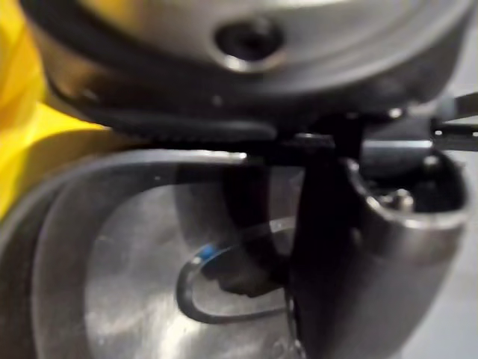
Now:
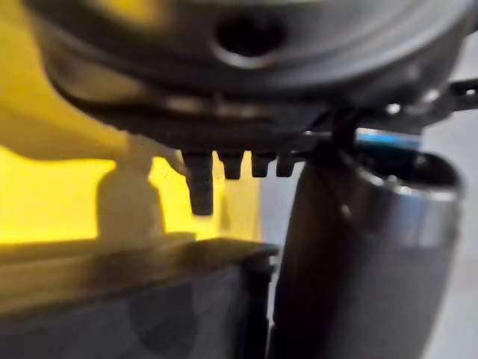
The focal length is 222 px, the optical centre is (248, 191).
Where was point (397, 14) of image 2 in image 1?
on the gripper
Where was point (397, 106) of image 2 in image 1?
on the gripper
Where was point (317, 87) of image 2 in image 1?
on the gripper
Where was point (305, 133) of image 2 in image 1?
on the gripper
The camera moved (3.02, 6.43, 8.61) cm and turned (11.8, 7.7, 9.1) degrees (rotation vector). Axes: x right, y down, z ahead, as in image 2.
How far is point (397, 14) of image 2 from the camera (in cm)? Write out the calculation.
In image 1: it moves with the camera, so can't triangulate
Depth by eye: about 3.7 cm
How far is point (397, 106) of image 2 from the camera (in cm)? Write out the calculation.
In image 1: it moves with the camera, so can't triangulate
Depth by eye: about 5.2 cm
